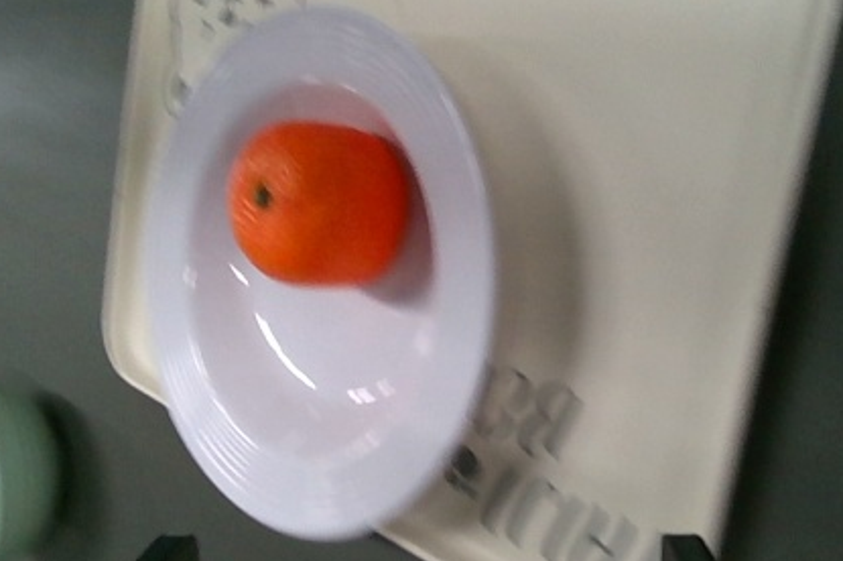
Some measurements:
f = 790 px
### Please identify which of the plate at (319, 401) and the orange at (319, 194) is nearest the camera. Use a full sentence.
Looking at the plate at (319, 401) and the orange at (319, 194), the camera sits closer to the orange.

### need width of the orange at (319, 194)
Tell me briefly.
Width-wise, the orange at (319, 194) comes in at 2.9 in.

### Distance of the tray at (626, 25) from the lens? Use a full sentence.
The tray at (626, 25) lies at roughly 10.8 in from the camera.

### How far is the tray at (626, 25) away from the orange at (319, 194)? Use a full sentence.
A string stretched from the tray at (626, 25) to the orange at (319, 194) would measure 4.9 in.

